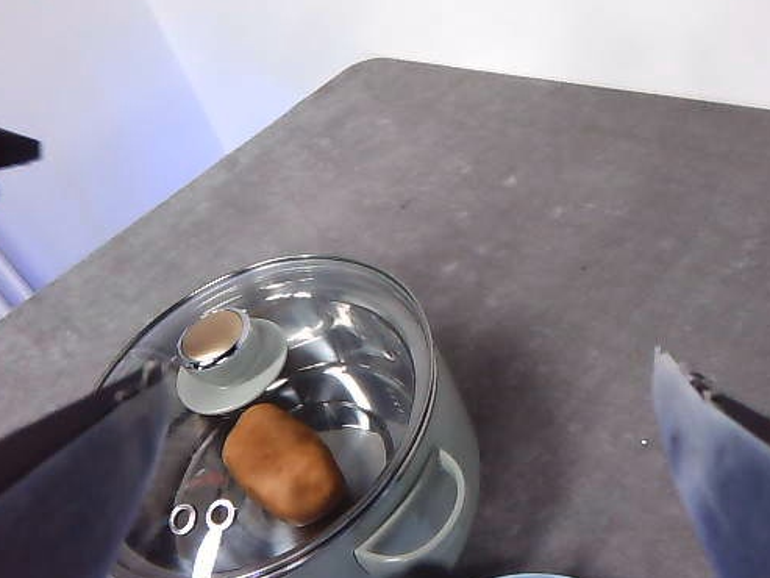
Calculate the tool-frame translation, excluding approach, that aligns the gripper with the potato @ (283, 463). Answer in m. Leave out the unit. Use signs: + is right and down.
(-0.084, 0.216)
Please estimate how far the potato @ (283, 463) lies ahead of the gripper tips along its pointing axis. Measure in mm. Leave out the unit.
251
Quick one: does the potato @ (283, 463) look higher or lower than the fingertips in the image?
lower
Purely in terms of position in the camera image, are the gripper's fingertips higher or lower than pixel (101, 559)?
higher
